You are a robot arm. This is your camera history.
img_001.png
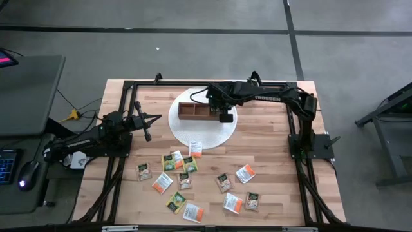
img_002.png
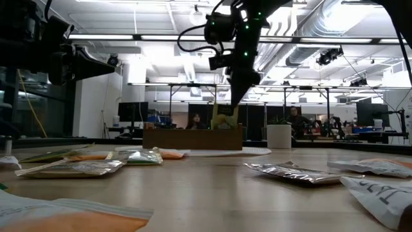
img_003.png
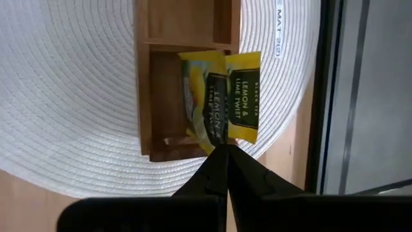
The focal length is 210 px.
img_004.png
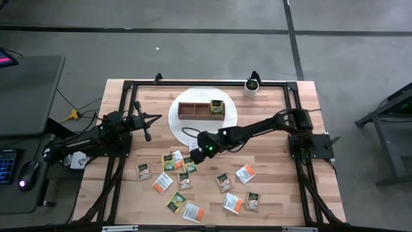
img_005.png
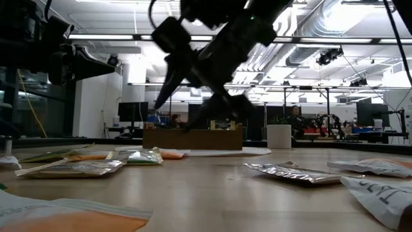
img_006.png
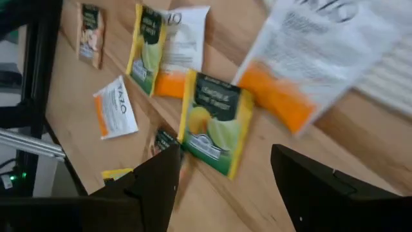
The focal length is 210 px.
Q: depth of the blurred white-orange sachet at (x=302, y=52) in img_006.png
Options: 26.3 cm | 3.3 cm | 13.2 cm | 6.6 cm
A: 13.2 cm
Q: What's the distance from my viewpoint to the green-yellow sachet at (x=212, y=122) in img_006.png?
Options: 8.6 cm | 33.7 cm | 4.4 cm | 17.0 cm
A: 17.0 cm
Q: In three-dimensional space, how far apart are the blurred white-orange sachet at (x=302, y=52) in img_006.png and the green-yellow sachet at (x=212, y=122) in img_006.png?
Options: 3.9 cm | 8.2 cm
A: 8.2 cm
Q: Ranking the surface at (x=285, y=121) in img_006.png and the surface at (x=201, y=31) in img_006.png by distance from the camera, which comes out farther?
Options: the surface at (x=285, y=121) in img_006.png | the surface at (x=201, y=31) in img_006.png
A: the surface at (x=201, y=31) in img_006.png
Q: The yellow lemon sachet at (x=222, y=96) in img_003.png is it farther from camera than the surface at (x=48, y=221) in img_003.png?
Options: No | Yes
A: No
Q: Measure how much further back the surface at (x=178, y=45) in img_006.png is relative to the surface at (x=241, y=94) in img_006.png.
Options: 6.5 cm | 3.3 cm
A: 3.3 cm
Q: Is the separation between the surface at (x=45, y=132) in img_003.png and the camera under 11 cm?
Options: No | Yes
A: No
